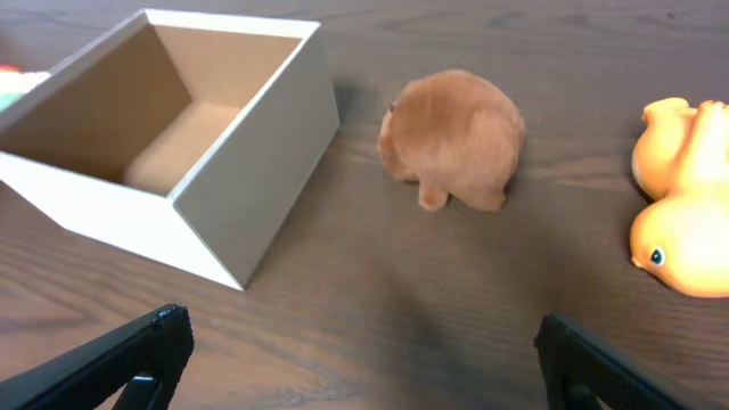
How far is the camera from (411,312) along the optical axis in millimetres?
242

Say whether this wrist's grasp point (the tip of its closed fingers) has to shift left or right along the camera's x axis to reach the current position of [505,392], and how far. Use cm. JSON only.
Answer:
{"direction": "right", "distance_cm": 8.2}

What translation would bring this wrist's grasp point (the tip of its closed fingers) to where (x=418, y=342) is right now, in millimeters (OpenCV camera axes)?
(36, 52, 135)

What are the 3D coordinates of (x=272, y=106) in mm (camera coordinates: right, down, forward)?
(-59, -65, 248)

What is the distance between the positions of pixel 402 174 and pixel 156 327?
231 millimetres

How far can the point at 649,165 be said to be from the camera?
0.250 meters

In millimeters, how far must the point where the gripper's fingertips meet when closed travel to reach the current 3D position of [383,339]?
149

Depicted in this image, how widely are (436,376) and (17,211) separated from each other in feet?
1.308

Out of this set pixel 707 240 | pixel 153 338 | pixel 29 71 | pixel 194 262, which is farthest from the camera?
pixel 29 71

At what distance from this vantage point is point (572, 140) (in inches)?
12.53

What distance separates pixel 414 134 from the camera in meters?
0.251

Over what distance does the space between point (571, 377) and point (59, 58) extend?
697 millimetres

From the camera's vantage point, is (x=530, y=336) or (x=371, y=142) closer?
(x=530, y=336)

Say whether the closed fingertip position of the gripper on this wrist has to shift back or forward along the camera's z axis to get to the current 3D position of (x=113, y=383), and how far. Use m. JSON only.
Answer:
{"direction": "back", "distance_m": 0.027}

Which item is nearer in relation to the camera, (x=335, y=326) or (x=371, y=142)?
(x=335, y=326)

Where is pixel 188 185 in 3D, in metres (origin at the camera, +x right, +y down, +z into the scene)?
(-0.091, -0.010, 0.194)

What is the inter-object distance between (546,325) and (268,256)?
0.725ft

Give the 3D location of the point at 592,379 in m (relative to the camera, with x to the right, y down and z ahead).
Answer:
(0.048, 0.036, 0.075)

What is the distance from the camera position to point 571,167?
300mm

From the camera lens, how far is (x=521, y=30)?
0.434 m

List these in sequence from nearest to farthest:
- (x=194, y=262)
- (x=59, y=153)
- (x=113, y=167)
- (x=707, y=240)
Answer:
(x=707, y=240) < (x=194, y=262) < (x=59, y=153) < (x=113, y=167)

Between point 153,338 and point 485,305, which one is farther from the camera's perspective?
point 485,305

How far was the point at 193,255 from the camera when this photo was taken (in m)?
0.241

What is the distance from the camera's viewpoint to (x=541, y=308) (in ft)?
0.769

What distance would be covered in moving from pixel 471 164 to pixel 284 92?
136 mm

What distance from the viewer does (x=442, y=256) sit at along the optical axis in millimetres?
264

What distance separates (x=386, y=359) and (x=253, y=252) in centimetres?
11.9
